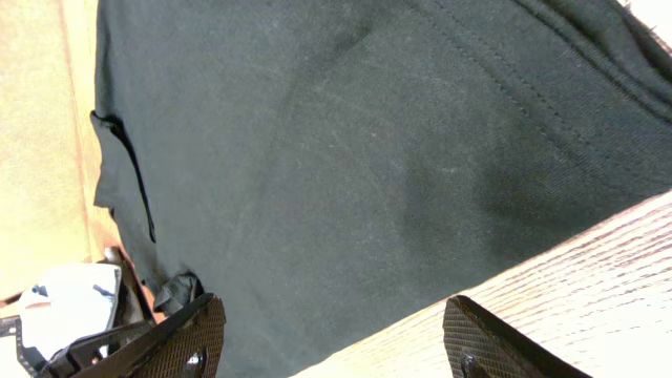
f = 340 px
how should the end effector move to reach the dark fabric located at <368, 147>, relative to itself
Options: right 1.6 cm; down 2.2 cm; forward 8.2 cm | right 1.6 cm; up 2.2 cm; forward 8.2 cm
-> right 1.6 cm; up 2.2 cm; forward 8.2 cm
